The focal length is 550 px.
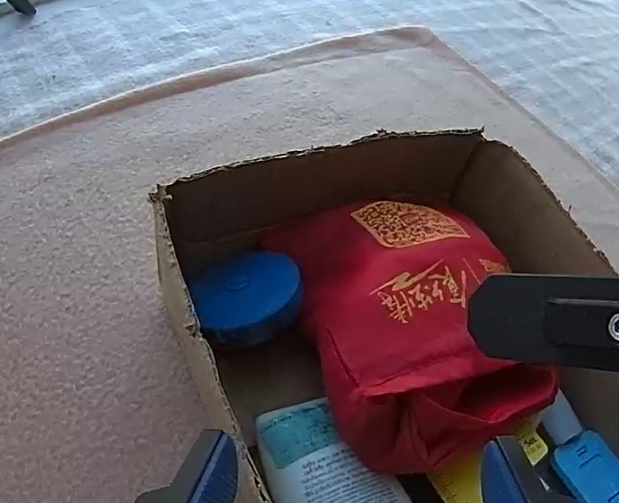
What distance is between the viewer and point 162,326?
23.3 centimetres

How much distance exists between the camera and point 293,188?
0.231 metres

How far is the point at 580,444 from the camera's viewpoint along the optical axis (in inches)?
8.49

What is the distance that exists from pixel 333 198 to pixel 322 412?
9.6cm

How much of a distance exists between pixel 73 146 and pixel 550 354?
27.8cm

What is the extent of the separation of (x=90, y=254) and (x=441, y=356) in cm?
17.0

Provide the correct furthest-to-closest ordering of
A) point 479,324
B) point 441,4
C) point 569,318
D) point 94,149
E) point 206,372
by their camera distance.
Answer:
1. point 441,4
2. point 94,149
3. point 206,372
4. point 479,324
5. point 569,318

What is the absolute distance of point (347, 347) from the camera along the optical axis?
0.182m

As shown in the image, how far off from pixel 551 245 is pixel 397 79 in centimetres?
20.7

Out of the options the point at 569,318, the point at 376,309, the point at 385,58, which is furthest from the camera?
the point at 385,58

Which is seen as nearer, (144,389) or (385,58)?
(144,389)

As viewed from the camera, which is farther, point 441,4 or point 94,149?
point 441,4

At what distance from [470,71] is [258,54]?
176 millimetres

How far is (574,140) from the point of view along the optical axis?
0.406m

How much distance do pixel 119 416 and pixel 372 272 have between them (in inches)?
4.55

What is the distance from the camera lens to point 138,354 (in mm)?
223

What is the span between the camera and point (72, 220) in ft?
0.857

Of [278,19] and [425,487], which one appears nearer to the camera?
[425,487]

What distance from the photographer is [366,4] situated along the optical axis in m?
0.486

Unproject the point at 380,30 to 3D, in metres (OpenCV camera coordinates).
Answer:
(0.057, -0.188, 0.439)

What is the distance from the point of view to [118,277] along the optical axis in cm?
24.6

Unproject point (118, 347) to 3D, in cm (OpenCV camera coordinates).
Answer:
(-8.3, 4.0, 22.4)

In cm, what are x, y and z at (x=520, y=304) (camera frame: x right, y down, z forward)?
(4.5, 1.1, 11.1)
